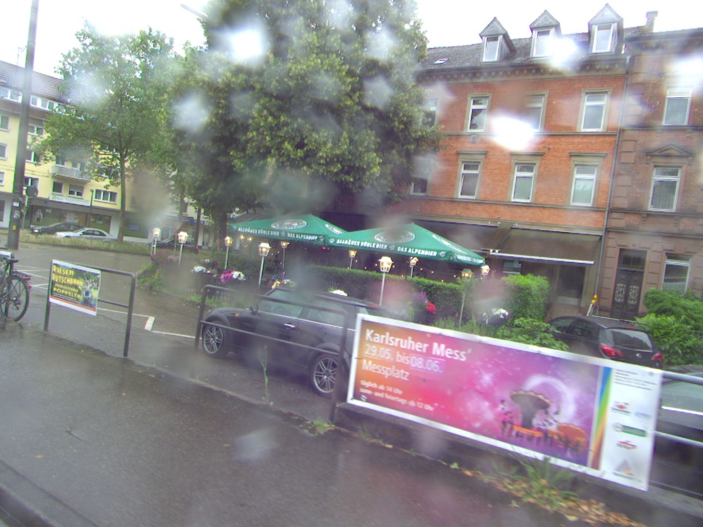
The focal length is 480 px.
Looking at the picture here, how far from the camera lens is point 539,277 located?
62.8 feet

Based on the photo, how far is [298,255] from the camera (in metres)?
24.8

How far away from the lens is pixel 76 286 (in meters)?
6.81

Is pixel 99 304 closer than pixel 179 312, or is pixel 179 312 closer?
pixel 99 304

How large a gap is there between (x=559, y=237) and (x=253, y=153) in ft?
47.8

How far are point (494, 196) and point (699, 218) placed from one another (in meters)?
8.81

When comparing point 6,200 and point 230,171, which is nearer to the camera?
point 230,171

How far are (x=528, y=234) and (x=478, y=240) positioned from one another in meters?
2.46

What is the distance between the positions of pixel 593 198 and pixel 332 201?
12.8 meters

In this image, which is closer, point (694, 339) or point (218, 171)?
point (694, 339)

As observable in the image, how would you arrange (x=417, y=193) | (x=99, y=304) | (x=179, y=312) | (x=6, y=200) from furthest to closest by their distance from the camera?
(x=6, y=200) → (x=417, y=193) → (x=179, y=312) → (x=99, y=304)

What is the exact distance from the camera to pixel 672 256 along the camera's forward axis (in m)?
21.2

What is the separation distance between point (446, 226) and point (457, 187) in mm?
2150

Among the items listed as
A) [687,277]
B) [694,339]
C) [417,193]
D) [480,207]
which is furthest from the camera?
[417,193]

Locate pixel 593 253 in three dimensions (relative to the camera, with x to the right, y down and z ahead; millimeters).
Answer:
(10316, -396, 20597)

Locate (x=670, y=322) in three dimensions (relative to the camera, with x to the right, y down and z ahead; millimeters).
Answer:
(10063, 1783, 15155)

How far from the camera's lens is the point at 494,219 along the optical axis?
2496 centimetres

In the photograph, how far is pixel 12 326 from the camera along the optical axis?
23.6 ft

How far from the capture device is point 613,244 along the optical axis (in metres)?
22.1

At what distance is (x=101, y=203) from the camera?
2204 inches

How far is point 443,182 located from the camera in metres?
26.4

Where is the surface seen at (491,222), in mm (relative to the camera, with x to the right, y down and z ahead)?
(7259, -2067, 25042)

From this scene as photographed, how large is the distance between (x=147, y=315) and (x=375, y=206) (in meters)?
13.4
